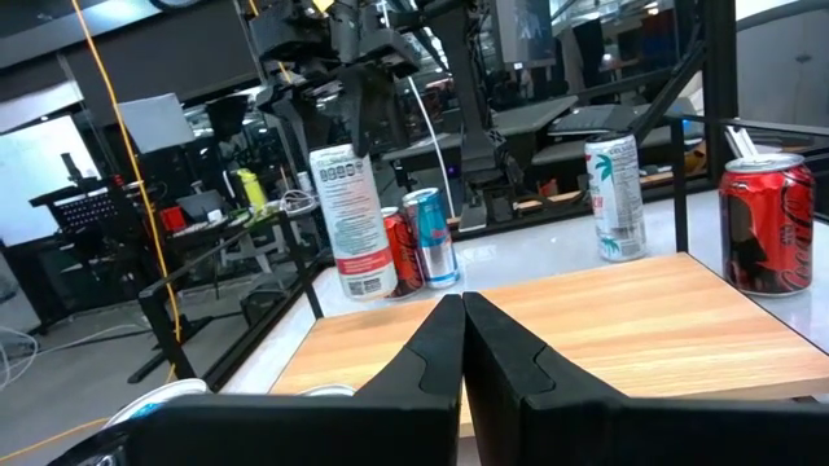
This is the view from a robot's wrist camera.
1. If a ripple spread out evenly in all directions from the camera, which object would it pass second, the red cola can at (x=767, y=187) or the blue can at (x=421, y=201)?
the blue can
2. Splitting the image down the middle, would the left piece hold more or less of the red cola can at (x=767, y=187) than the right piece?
less
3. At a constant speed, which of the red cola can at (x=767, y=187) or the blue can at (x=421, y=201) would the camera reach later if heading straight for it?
the blue can
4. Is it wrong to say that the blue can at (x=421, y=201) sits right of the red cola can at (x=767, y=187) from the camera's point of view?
yes
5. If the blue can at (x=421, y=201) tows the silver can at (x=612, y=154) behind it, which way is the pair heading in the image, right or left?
left
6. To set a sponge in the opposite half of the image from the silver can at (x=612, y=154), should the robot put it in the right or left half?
left
